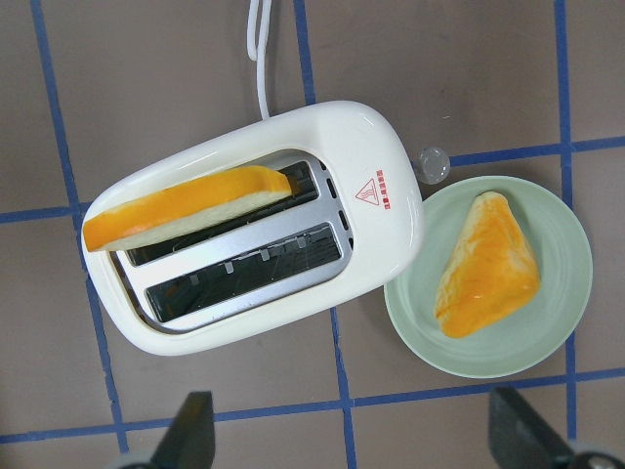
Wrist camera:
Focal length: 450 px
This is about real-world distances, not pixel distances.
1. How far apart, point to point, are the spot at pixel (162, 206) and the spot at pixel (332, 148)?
11.1 cm
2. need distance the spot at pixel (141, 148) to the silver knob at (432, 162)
28.4 cm
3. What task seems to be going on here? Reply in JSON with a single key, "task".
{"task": "moving bread between a toaster and a plate"}
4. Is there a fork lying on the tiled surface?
No
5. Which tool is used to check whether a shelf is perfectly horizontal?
A spirit level
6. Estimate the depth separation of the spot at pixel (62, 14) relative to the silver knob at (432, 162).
11.7 cm
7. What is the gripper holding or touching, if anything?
Nothing
